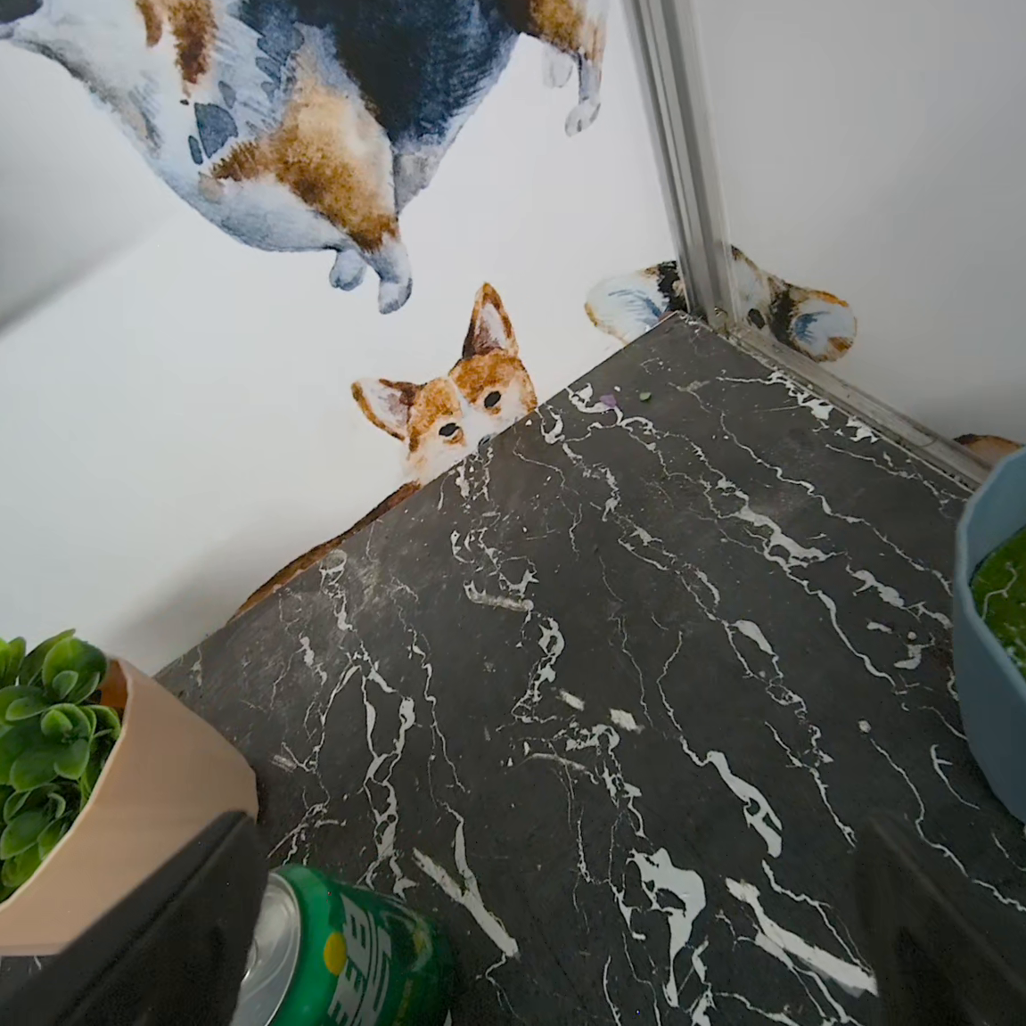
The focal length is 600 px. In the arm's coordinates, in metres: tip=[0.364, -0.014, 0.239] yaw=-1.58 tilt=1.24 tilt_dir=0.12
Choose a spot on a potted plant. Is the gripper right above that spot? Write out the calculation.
Potted plant: pixel (51, 775)
Where the gripper would land: (758, 1005)
Gap right in the image ≈ -0.295 m
Gap up in the image ≈ 0.075 m
Image right, in the arm's axes = (cos(yaw), sin(yaw)) = (cos(-1.58), sin(-1.58)) = (-0.009, -1.000)
Image up, in the arm's axes = (-sin(yaw), cos(yaw)) = (1.000, -0.009)
Move = gap right · image right + gap up · image up = -0.295 · (-0.009, -1.000) + 0.075 · (1.000, -0.009) = (0.078, 0.294) m
New position = tip + move = (0.364, -0.014) + (0.078, 0.294) = (0.442, 0.280) m
Distance to move = √(0.078² + 0.294²) = 0.304 m
Lined up (within 0.02 m)? 0.304 ≥ 0.02, so no
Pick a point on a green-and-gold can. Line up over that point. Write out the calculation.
Green-and-gold can: pixel (348, 956)
Where the gripper would land: (758, 1005)
Gap right in the image ≈ -0.138 m
Gap up in the image ≈ 0.009 m
Image right, in the arm's axes = (cos(yaw), sin(yaw)) = (cos(-1.58), sin(-1.58)) = (-0.009, -1.000)
Image up, in the arm's axes = (-sin(yaw), cos(yaw)) = (1.000, -0.009)
Move = gap right · image right + gap up · image up = -0.138 · (-0.009, -1.000) + 0.009 · (1.000, -0.009) = (0.010, 0.138) m
New position = tip + move = (0.364, -0.014) + (0.010, 0.138) = (0.374, 0.124) m
Distance to move = √(0.010² + 0.138²) = 0.138 m
Lined up to begin with (within 0.02 m)? 0.138 ≥ 0.02, so no
